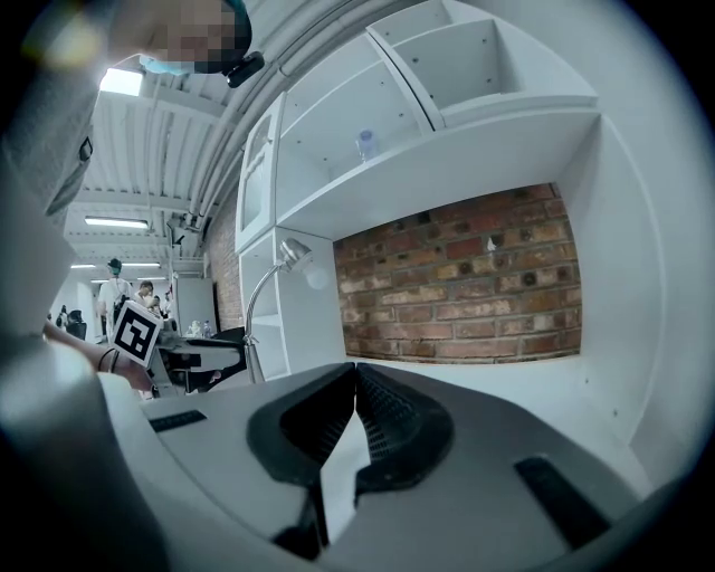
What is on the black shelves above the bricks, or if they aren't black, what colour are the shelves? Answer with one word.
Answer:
White
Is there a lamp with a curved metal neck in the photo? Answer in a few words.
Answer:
Yes, there is.
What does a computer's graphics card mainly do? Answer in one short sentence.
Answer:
It renders the images shown on the screen.
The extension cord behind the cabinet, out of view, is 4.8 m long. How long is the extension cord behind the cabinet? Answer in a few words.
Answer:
4.8 m
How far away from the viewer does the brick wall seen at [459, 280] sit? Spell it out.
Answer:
Forty-four centimetres.
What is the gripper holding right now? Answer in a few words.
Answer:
Nothing, it's empty.
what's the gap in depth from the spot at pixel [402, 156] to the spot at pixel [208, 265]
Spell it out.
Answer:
Two hundred six centimetres.
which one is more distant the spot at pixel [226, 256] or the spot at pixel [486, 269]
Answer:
The spot at pixel [226, 256].
